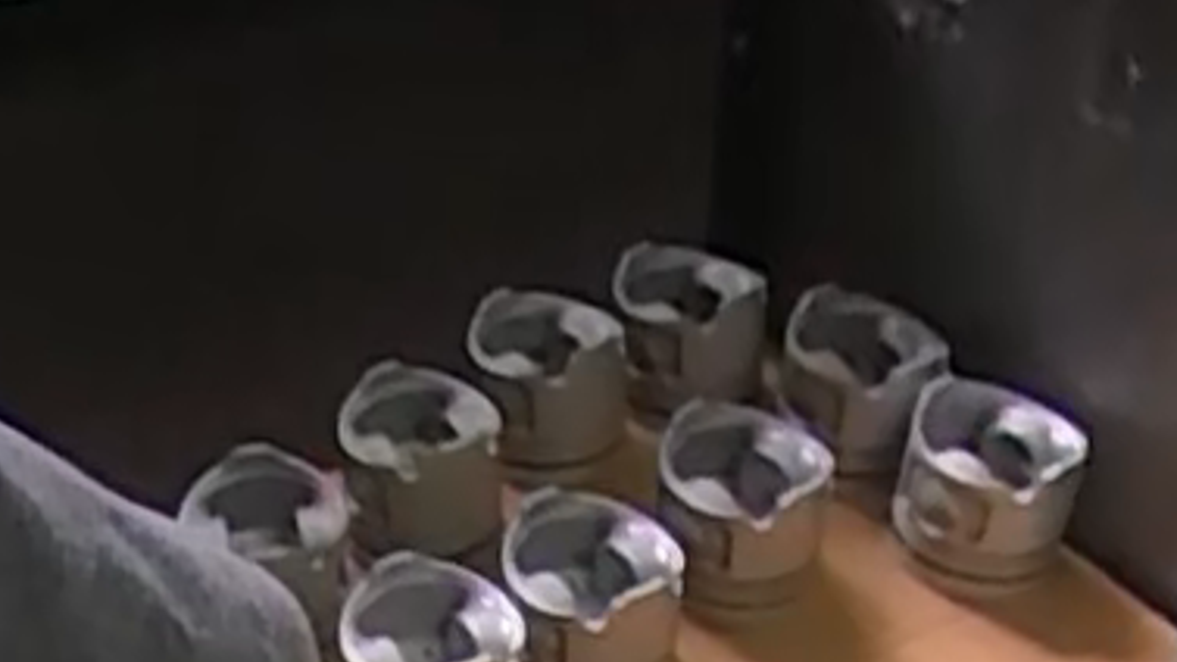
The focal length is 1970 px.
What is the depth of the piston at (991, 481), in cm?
110.6
